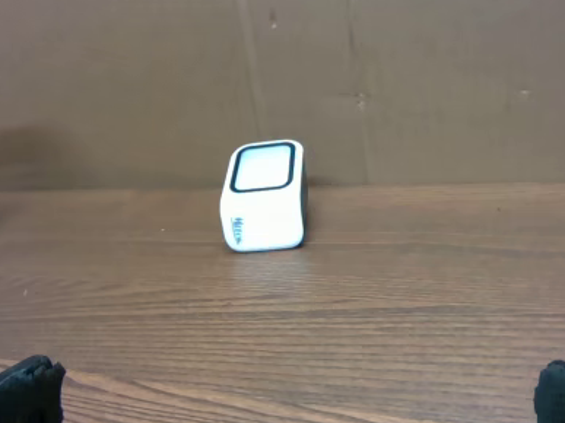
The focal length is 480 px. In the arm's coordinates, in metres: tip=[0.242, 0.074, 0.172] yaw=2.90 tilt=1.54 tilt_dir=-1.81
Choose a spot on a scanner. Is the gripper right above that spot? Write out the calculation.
Scanner: pixel (264, 199)
Going straight down, the gripper lands: below the image
Error right in the image ≈ -0.071 m
Error up in the image ≈ 0.390 m
Image right, in the arm's axes = (cos(yaw), sin(yaw)) = (cos(2.90), sin(2.90)) = (-0.971, 0.239)
Image up, in the arm's axes = (-sin(yaw), cos(yaw)) = (-0.239, -0.971)
Move = error right × image right + error up × image up = -0.071 × (-0.971, 0.239) + 0.390 × (-0.239, -0.971) = (-0.024, -0.396) m
Target = tip + move = (0.242, 0.074) + (-0.024, -0.396) = (0.218, -0.322) m
Distance to move = √((-0.024)² + (-0.396)²) = 0.397 m
Lined up (within 0.02 m)? 0.397 ≥ 0.02, so no
